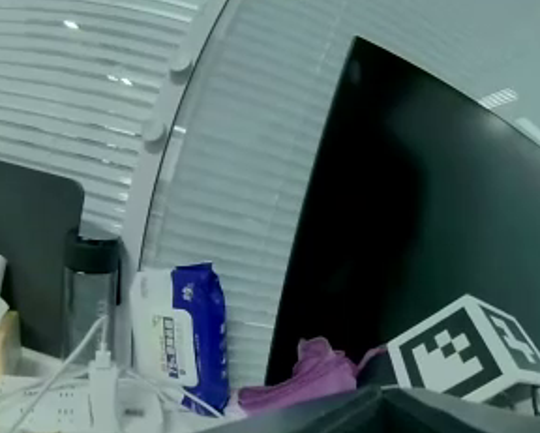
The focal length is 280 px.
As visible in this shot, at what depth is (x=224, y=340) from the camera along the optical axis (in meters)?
0.341

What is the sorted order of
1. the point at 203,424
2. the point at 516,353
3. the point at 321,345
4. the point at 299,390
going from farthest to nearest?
the point at 203,424 > the point at 321,345 > the point at 299,390 > the point at 516,353

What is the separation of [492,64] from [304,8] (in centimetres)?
38.6

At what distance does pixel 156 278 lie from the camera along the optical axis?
1.171 ft

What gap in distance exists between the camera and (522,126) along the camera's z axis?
0.436 meters

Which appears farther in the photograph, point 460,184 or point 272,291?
point 272,291

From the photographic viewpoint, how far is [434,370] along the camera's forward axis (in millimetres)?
124

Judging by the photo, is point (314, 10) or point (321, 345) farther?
point (314, 10)

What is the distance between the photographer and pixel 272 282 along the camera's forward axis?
0.414m

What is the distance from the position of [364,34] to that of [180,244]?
42.5 cm

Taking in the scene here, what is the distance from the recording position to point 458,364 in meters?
0.114

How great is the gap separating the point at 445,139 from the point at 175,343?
0.389 metres

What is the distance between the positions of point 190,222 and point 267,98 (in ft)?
0.656

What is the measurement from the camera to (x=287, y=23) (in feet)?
1.349

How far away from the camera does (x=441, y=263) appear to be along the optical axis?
0.255 metres

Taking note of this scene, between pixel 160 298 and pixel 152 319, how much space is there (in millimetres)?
28

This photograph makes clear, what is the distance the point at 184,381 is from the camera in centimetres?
33.7

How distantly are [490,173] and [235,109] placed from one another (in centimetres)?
34.5

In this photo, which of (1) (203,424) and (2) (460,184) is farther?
(1) (203,424)

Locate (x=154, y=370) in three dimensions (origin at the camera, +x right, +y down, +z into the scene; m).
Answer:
(-0.159, 0.186, 0.349)

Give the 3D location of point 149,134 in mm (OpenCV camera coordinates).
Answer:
(-156, -104, 379)

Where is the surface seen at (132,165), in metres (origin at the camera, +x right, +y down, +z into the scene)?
(-0.182, -0.067, 0.391)

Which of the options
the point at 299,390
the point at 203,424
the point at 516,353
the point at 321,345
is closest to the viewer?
the point at 516,353
